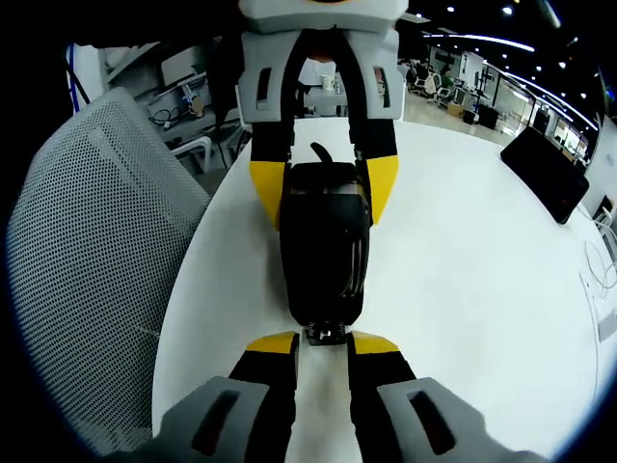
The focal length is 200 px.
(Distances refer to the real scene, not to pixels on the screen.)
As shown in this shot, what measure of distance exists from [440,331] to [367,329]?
0.184 feet

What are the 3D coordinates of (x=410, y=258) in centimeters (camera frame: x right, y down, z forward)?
(8.0, 1.8, 16.0)

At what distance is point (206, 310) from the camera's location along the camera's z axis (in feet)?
0.451

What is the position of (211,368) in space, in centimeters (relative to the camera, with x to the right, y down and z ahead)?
(-7.3, 9.3, 10.8)

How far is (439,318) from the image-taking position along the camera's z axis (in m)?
0.124

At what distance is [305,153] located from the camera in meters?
0.283

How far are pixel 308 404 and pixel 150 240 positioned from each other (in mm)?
201

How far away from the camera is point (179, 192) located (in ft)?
0.641

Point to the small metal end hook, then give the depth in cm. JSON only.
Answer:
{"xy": [324, 333], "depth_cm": 11.2}

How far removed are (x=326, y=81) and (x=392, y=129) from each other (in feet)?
3.296

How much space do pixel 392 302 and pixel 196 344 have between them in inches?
5.93

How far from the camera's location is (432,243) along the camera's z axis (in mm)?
169

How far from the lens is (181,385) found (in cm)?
9.5

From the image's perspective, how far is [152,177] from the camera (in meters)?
0.161

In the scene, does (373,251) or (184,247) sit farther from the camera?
(184,247)

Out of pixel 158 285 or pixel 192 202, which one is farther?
pixel 192 202

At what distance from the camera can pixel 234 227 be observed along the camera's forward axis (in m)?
0.193

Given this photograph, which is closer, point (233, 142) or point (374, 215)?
point (374, 215)
